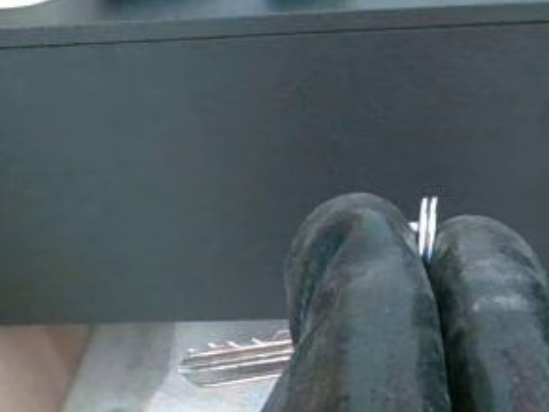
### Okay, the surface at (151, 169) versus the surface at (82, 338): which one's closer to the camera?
surface at (151, 169)

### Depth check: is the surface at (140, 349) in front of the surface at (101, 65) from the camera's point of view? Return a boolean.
False

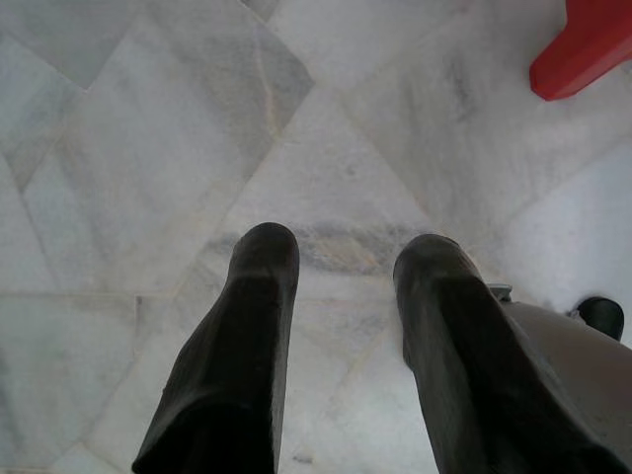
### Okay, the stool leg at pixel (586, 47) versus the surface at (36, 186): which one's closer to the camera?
stool leg at pixel (586, 47)

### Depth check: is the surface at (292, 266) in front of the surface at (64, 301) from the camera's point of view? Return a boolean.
True

